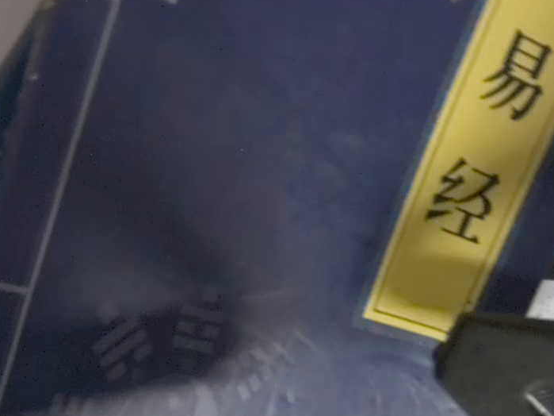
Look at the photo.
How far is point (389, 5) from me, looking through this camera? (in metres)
Its depth is about 0.12m.
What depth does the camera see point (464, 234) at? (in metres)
It's roughly 0.14m from the lens.
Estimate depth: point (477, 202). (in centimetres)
It's about 14cm away.
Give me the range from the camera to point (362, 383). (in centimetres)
The depth is 14cm.
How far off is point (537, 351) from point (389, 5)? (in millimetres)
Approximately 69mm.
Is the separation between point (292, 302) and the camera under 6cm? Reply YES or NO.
NO
